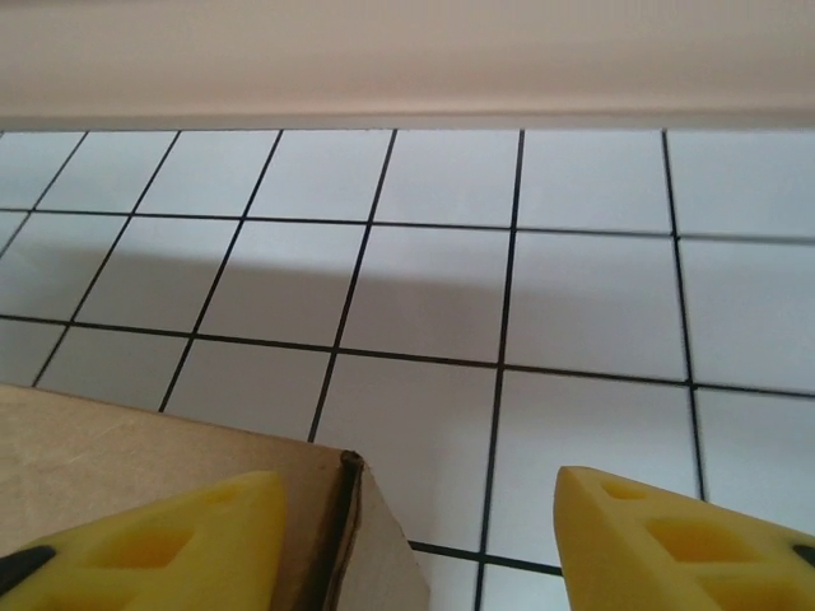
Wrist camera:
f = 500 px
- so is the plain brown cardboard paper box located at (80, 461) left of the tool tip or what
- yes
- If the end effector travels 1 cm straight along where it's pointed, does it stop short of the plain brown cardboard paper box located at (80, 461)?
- yes
